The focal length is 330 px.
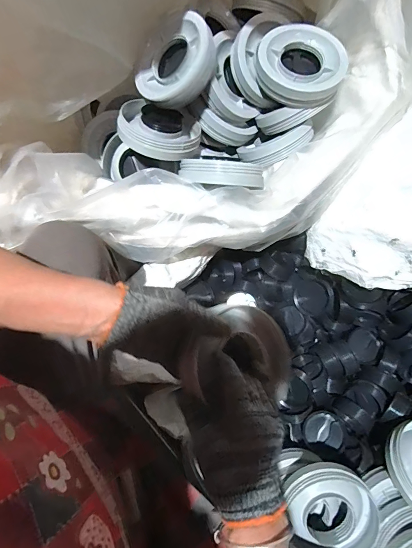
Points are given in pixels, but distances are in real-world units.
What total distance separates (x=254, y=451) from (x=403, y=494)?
0.36m

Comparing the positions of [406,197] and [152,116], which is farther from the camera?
[152,116]

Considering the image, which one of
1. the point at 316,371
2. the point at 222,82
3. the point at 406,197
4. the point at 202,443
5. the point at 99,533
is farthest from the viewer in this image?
the point at 316,371

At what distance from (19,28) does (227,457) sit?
0.50 m

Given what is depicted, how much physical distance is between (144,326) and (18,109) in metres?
0.36

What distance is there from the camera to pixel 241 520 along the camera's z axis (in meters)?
0.27

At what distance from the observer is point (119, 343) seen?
323mm

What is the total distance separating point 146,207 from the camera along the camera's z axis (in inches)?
19.13

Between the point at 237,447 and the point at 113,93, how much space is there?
59.3 cm

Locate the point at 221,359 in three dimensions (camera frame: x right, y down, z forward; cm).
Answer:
(1.6, 8.6, 32.9)

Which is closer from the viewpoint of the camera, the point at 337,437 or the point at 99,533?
the point at 99,533

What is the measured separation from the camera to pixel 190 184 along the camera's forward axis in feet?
1.62

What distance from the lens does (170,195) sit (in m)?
0.49

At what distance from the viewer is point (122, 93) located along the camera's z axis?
1.933 ft

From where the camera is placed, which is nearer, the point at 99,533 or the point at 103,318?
the point at 99,533

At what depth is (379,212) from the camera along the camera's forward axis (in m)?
0.48

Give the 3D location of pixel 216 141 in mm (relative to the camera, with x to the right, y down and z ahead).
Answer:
(19, -247, 607)

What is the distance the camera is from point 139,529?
353 mm

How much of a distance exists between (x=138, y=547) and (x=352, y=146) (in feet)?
1.92

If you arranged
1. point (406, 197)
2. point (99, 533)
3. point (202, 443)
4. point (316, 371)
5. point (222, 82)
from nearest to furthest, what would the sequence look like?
point (99, 533)
point (202, 443)
point (406, 197)
point (222, 82)
point (316, 371)

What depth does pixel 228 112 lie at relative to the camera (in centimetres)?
55.3

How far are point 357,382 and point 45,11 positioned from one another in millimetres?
718

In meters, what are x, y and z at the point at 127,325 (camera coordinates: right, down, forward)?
(-0.074, 0.048, 0.306)
